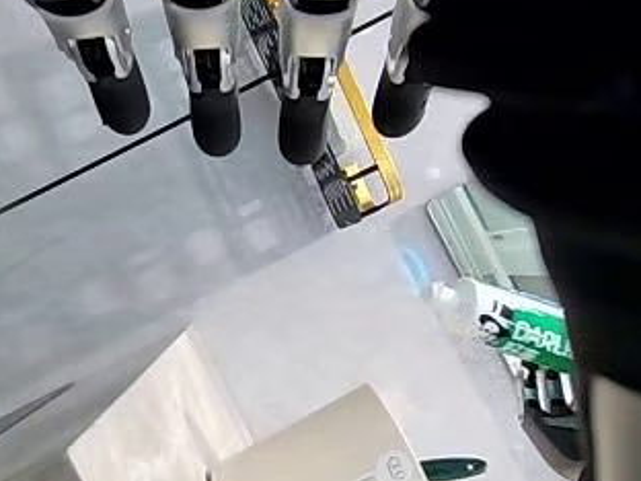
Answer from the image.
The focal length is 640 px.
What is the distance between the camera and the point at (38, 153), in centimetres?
Approx. 63.6 cm

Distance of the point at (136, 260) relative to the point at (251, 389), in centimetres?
Approx. 18.1 cm

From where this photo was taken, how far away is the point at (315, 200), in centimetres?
Approx. 68.5 cm

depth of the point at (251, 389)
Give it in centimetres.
Approx. 67.0 cm

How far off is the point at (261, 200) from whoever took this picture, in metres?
Approx. 0.676 m

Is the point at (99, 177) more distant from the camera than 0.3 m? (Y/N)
Y

